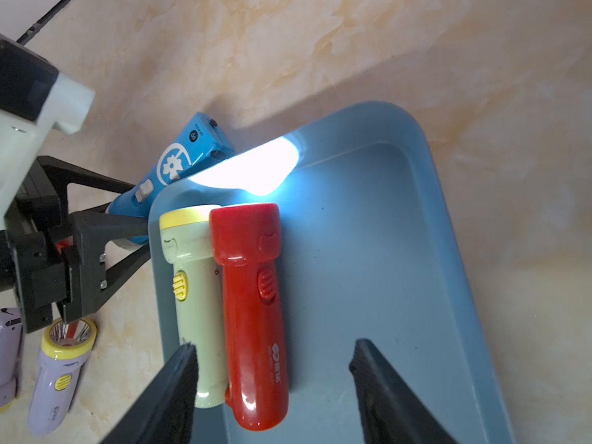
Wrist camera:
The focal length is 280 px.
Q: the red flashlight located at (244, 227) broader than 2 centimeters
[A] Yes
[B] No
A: A
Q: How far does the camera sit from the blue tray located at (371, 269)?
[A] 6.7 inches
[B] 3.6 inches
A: A
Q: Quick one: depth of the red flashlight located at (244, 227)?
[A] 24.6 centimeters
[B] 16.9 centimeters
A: B
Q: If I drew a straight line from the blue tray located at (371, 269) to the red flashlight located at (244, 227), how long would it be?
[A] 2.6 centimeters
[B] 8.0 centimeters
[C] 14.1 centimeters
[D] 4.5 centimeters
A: B
